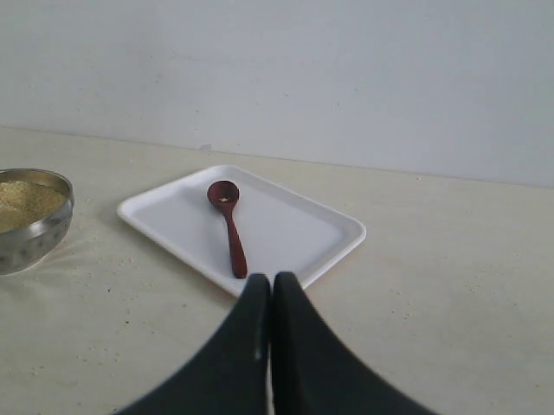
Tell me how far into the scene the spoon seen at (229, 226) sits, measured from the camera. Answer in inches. 19.4 in.
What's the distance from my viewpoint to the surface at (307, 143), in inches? 26.7 in.
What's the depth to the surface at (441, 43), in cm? 57.1 cm.
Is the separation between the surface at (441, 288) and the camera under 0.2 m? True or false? False.
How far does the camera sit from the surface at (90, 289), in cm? 41.0 cm.
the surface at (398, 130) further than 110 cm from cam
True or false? False.
